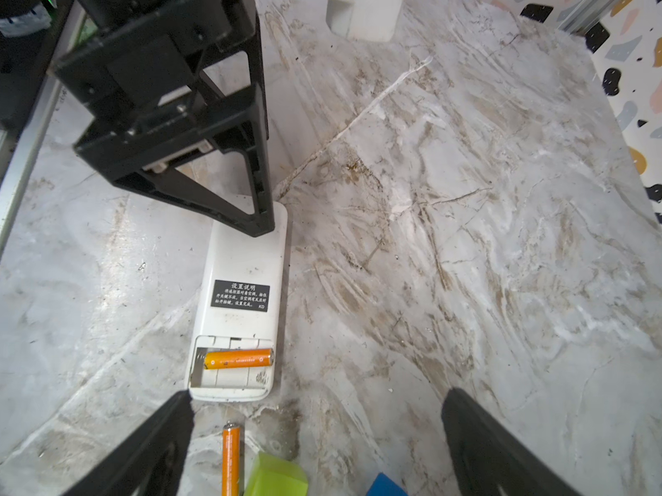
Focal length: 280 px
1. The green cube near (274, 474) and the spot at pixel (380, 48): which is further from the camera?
spot at pixel (380, 48)
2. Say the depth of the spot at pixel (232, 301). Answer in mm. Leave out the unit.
185
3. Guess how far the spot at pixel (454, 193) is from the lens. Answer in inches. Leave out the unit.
12.0
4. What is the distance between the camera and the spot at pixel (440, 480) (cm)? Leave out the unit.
21.2
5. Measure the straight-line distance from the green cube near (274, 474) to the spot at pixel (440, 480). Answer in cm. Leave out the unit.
13.2
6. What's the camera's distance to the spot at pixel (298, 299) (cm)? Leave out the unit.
21.8
